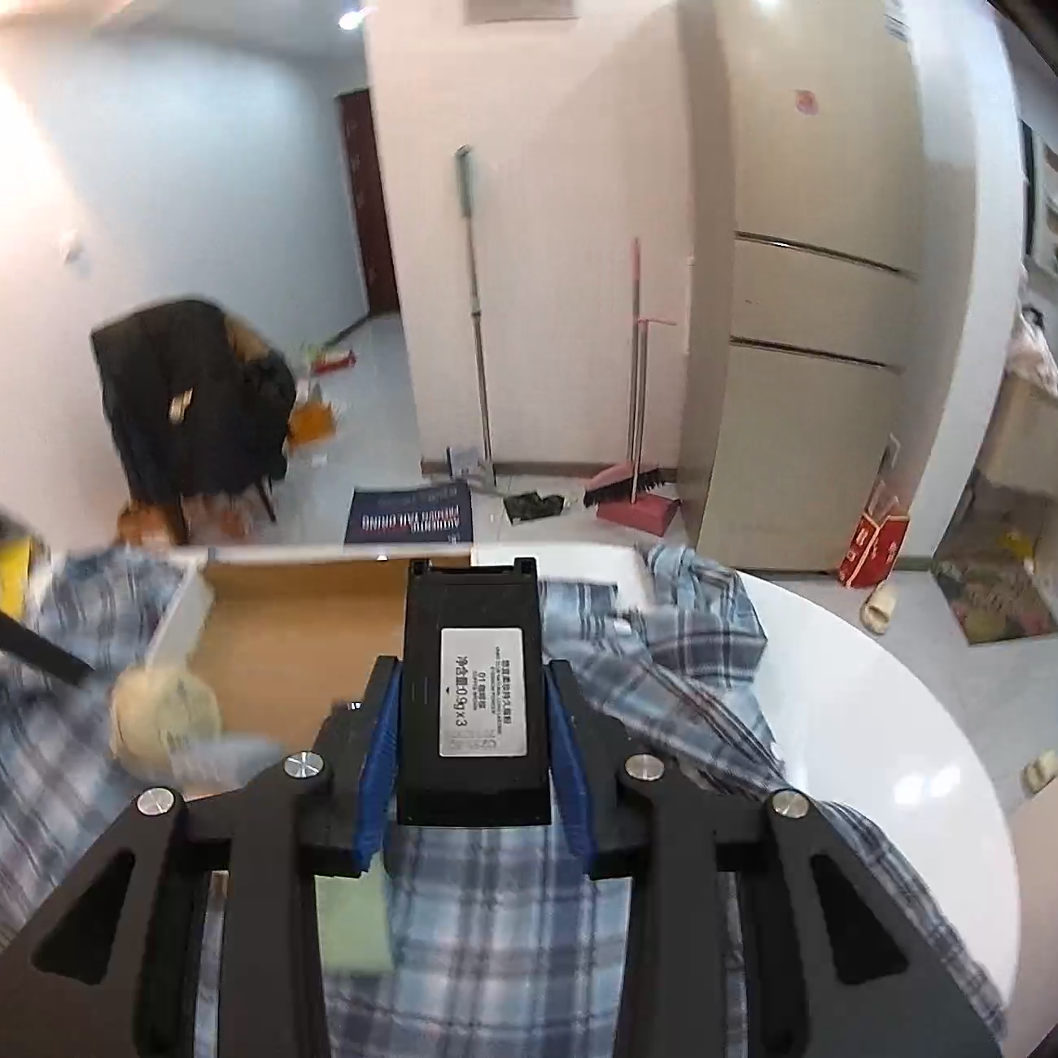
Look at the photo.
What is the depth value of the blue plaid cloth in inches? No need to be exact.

8 in

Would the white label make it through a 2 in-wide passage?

Yes

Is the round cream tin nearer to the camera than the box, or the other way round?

The round cream tin

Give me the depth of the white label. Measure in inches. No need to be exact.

4 in

